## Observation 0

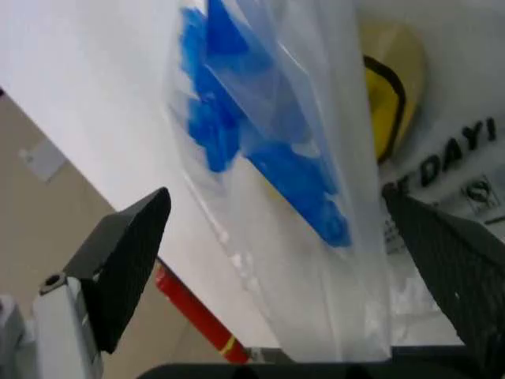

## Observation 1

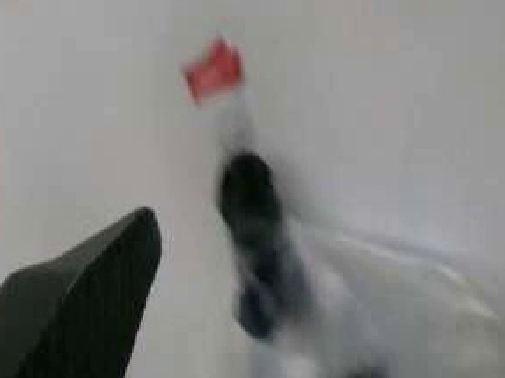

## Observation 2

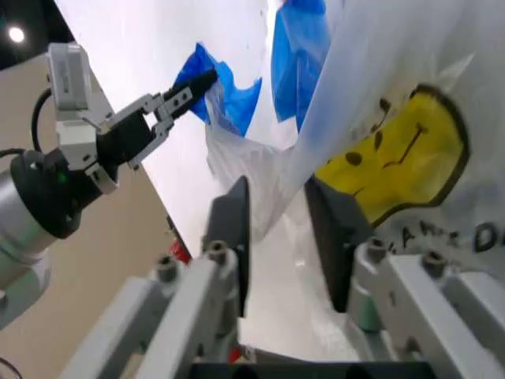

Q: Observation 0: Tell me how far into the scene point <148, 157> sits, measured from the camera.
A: 0.56 m
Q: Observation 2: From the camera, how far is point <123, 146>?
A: 0.23 m
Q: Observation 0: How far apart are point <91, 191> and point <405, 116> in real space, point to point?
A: 2.21 m
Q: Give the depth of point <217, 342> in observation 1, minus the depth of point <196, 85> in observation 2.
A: 0.22 m
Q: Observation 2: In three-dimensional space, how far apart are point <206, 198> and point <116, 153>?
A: 0.46 m
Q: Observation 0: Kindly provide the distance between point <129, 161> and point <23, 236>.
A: 1.70 m
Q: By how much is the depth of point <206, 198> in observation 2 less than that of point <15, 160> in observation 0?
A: 1.11 m
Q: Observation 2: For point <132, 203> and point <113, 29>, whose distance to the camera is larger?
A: Point <132, 203>
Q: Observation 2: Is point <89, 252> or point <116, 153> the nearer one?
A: Point <116, 153>
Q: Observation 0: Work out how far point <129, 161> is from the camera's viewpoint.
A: 0.61 m
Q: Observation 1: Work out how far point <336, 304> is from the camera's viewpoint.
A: 0.45 m
